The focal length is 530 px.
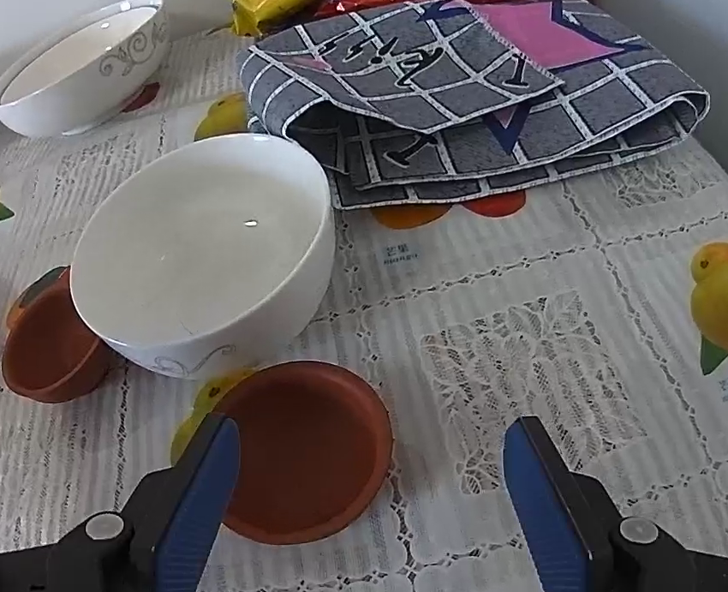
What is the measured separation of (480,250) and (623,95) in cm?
12.4

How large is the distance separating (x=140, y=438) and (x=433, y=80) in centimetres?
26.0

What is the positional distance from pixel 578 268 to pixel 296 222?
13.4 centimetres

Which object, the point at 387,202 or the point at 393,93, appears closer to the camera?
the point at 387,202

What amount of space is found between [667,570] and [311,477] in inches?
5.41

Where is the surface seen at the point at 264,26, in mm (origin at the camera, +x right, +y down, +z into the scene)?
(-93, -248, 437)

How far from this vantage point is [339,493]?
6.75 inches

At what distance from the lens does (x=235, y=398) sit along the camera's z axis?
0.195m

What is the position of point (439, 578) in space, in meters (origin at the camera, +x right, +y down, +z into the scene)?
(0.027, 0.101, 0.168)

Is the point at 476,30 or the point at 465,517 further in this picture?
the point at 476,30

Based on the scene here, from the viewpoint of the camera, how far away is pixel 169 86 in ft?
1.434

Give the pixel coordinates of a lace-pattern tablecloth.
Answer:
(534, 375)

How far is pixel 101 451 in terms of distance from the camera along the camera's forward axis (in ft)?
0.730

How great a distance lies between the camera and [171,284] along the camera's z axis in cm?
25.0

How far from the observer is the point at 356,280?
10.13 inches

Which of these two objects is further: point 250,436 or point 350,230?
point 350,230

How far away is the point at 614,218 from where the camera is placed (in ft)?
0.826

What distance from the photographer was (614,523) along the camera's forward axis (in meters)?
0.076
